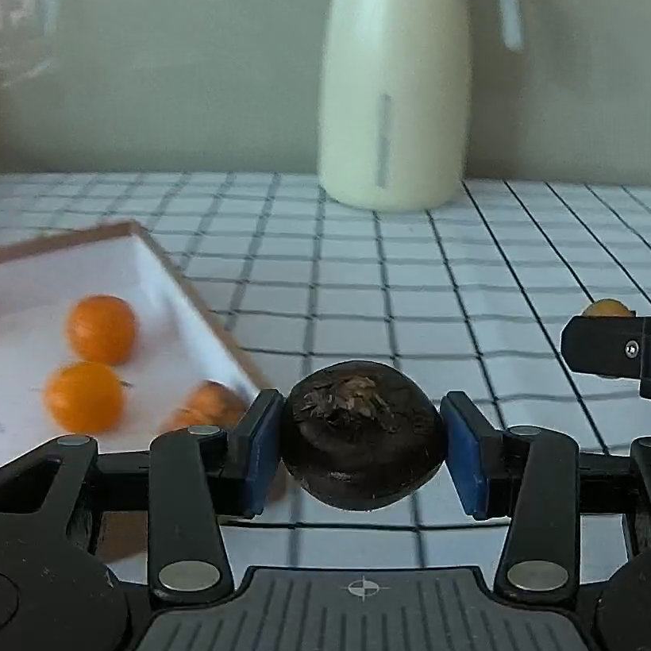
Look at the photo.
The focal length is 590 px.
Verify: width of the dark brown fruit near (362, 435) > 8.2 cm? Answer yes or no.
No.
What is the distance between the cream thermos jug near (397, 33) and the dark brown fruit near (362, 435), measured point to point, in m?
0.399 m.
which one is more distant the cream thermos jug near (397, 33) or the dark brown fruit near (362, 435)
The cream thermos jug.
